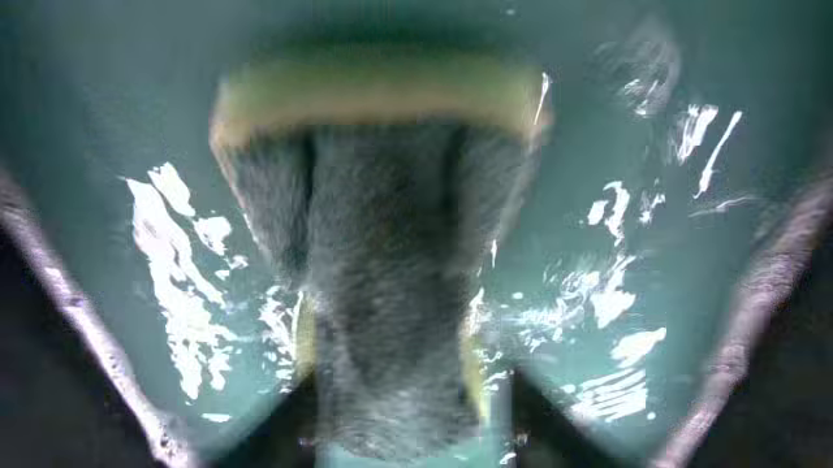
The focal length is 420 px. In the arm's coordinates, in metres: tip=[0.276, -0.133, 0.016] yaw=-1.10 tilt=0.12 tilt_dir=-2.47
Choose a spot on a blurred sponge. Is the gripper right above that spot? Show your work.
Blurred sponge: at (384, 300)
Going straight down, the gripper lands at: (413, 384)
Offset right in the picture ≈ -0.006 m
Offset up in the picture ≈ 0.028 m
Picture right, in the arm's axes = (cos(yaw), sin(yaw)) = (cos(-1.10), sin(-1.10)) = (0.454, -0.891)
Picture up, in the arm's axes = (-sin(yaw), cos(yaw)) = (0.891, 0.454)
Move = offset right * picture right + offset up * picture up = -0.006 * (0.454, -0.891) + 0.028 * (0.891, 0.454) = (0.022, 0.018) m
New position = tip + move = (0.276, -0.133) + (0.022, 0.018) = (0.298, -0.115) m
Length of the move = sqrt(0.022^2 + 0.018^2) = 0.028 m
Lined up (within 0.02 m)? 0.028 >= 0.02, so no
